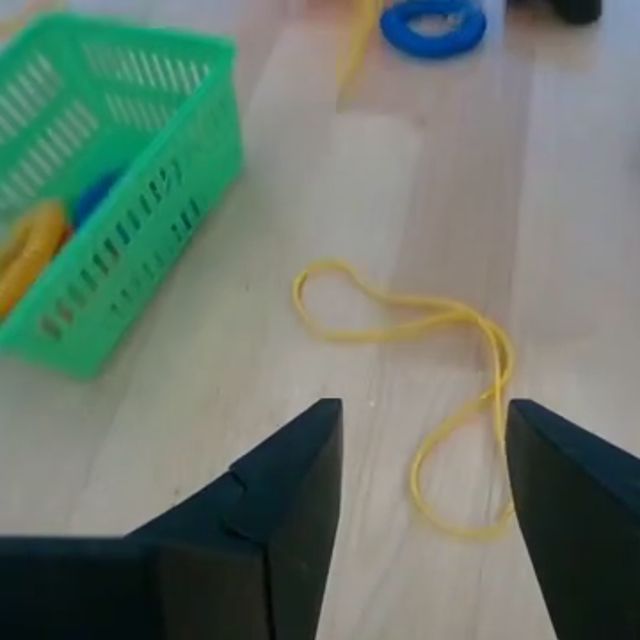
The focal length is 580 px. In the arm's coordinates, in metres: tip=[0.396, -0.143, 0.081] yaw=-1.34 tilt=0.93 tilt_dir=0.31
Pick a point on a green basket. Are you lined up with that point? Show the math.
Green basket: pixel (102, 98)
Where the gripper would land, going straight down: (434, 534)
Offset right in the picture ≈ -0.152 m
Offset up in the picture ≈ 0.209 m
Picture right, in the arm's axes = (cos(yaw), sin(yaw)) = (cos(-1.34), sin(-1.34)) = (0.229, -0.973)
Picture up, in the arm's axes = (-sin(yaw), cos(yaw)) = (0.973, 0.229)
Move = offset right * picture right + offset up * picture up = -0.152 * (0.229, -0.973) + 0.209 * (0.973, 0.229) = (0.169, 0.196) m
Goal = tip + move = (0.396, -0.143) + (0.169, 0.196) = (0.565, 0.053) m
Distance to move = sqrt(0.169^2 + 0.196^2) = 0.259 m
Lined up (within 0.02 m)? 0.259 >= 0.02, so no
